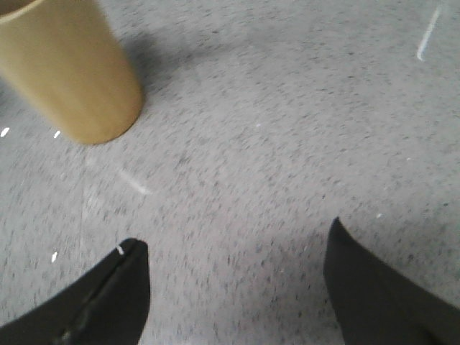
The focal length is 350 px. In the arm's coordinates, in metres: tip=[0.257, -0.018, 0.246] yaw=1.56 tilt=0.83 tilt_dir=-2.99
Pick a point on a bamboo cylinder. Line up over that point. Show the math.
Bamboo cylinder: pixel (72, 72)
Where the gripper would land: (271, 300)
Offset right in the picture ~ -0.115 m
Offset up in the picture ~ 0.138 m
Picture right, in the arm's axes = (cos(yaw), sin(yaw)) = (cos(1.56), sin(1.56)) = (0.011, 1.000)
Picture up, in the arm's axes = (-sin(yaw), cos(yaw)) = (-1.000, 0.011)
Move = offset right * picture right + offset up * picture up = -0.115 * (0.011, 1.000) + 0.138 * (-1.000, 0.011) = (-0.139, -0.113) m
Target = tip + move = (0.257, -0.018) + (-0.139, -0.113) = (0.118, -0.131) m
Distance to move = sqrt((-0.139)**2 + (-0.113)**2) = 0.179 m
Lined up already (within 0.02 m)? 0.179 >= 0.02, so no
